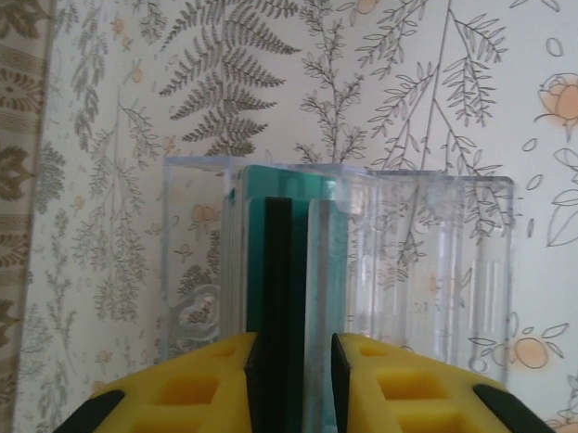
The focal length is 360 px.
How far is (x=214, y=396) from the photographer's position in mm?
62

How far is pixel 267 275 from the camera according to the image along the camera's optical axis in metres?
0.092

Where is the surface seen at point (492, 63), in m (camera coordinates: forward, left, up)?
(0.155, -0.088, 0.066)

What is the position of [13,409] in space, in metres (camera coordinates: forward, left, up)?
(0.360, 0.276, -0.193)

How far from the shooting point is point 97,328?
0.271 meters

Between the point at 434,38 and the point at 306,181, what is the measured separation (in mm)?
111

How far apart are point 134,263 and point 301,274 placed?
196mm

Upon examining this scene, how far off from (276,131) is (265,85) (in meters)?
0.027

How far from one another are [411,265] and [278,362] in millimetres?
101

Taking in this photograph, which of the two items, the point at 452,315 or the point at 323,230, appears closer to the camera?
the point at 323,230

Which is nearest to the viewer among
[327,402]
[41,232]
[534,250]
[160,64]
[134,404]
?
[134,404]

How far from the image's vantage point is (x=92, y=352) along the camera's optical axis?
0.274 metres

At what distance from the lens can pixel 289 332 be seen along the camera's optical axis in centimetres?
9.1

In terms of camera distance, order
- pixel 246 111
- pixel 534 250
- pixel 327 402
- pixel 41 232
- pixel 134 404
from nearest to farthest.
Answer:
pixel 134 404 → pixel 327 402 → pixel 534 250 → pixel 246 111 → pixel 41 232

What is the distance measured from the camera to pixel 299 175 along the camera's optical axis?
10.6 centimetres

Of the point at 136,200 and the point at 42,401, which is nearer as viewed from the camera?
the point at 136,200

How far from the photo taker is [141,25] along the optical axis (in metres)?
0.247

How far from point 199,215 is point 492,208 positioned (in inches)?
6.34

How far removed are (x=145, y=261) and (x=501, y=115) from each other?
0.737ft

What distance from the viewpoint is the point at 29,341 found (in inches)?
12.26

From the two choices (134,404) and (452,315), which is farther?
(452,315)

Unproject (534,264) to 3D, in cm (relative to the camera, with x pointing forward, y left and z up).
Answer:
(14.9, -10.3, -2.0)

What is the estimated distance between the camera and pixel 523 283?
15.1 cm
